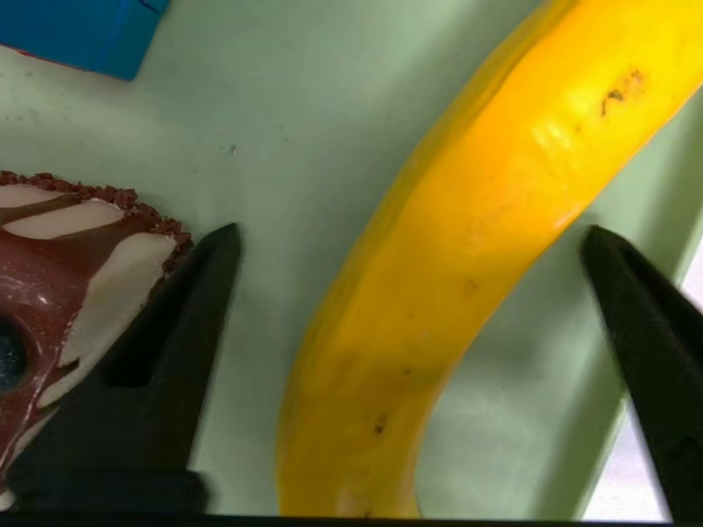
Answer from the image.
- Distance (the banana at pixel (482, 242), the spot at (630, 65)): 39mm
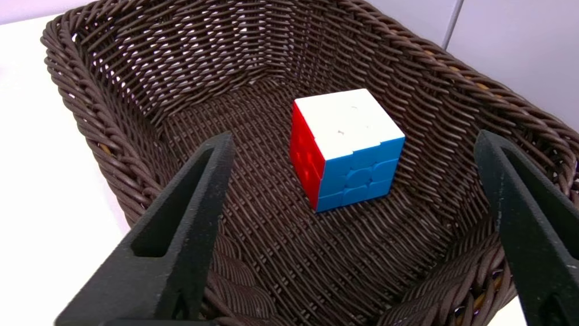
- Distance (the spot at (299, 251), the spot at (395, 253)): 74mm
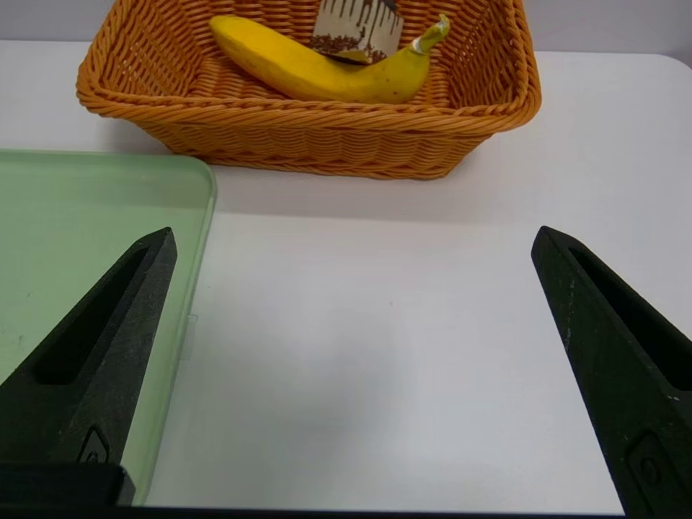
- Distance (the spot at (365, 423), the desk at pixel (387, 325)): 63mm
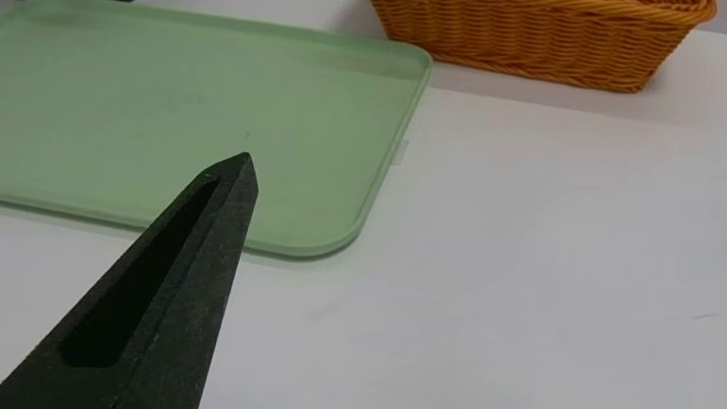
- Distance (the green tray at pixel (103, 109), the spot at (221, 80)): 89mm
